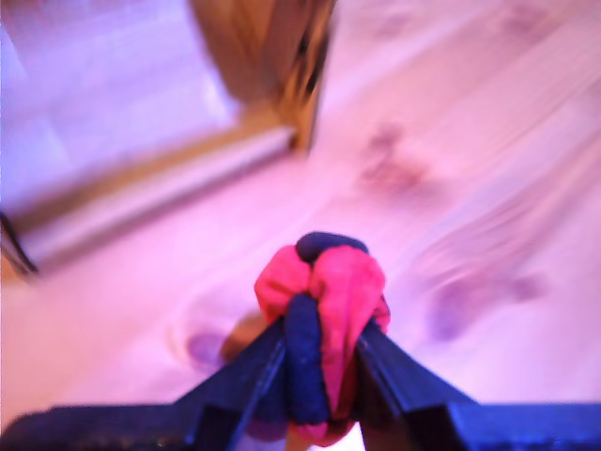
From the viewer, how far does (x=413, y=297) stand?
0.747ft

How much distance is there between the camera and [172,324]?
0.207 m

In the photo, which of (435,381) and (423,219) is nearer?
(435,381)

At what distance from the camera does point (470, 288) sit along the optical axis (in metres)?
0.234

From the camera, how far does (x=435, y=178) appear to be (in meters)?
0.276

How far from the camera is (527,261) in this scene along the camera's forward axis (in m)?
0.248

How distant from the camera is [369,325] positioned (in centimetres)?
11.4

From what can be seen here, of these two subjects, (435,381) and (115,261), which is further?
(115,261)

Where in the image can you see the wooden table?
[488,187]

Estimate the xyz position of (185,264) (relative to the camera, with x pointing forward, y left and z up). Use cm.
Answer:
(22.5, 6.3, -1.9)

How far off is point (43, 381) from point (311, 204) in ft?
0.526

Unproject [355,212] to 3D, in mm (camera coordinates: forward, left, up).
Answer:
(255, -31, 10)

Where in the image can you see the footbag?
(325, 310)

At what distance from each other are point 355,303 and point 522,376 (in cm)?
15.4

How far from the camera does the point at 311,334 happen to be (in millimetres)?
97

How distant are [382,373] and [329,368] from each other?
0.013 metres

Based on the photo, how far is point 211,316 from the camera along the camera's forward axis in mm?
211

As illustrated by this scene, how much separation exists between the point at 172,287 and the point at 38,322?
0.062 m
